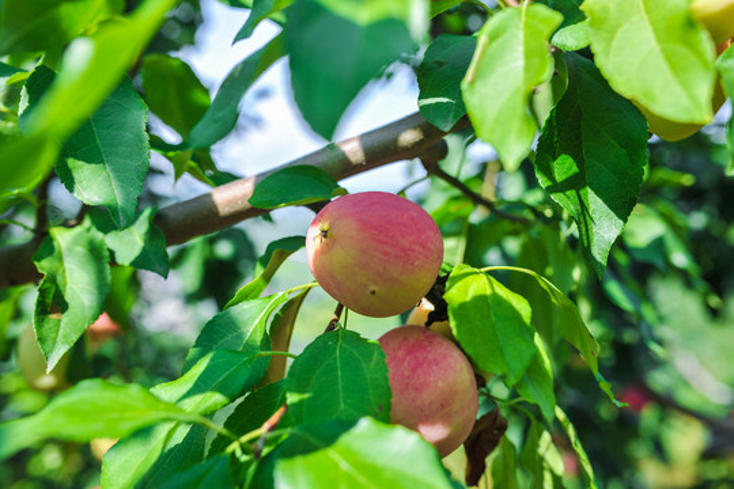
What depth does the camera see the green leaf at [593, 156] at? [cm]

34.5 centimeters

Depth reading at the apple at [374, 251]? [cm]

33.1 centimeters

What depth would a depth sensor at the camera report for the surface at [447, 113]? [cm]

34.5 centimeters

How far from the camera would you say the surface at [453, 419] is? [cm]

33.5 centimeters

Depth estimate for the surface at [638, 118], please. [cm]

34.2 centimeters

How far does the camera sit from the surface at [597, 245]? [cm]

33.6 centimeters

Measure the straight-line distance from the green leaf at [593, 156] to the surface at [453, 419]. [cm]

10.8 centimeters

